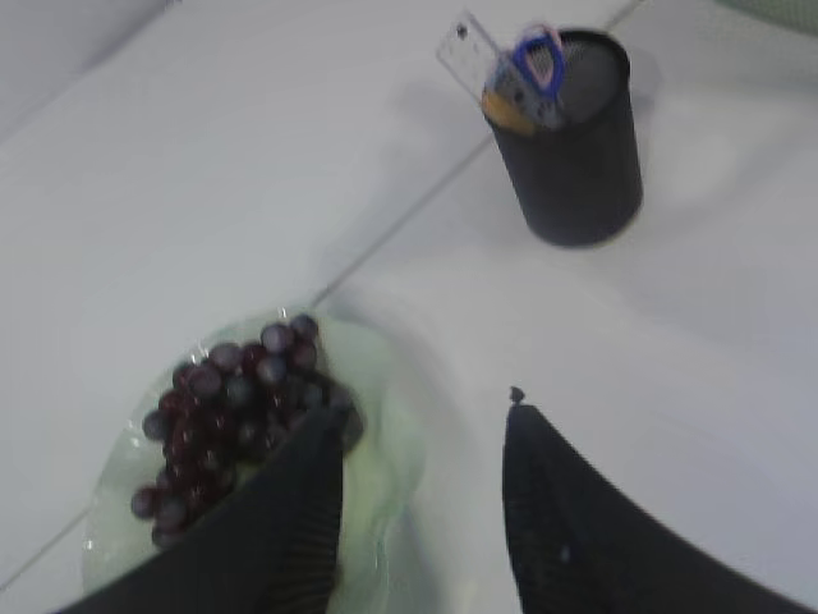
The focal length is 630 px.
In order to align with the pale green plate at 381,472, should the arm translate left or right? left
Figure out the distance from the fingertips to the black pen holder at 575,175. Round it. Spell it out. twenty-seven centimetres
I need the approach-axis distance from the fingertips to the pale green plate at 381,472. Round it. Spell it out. twenty-two centimetres
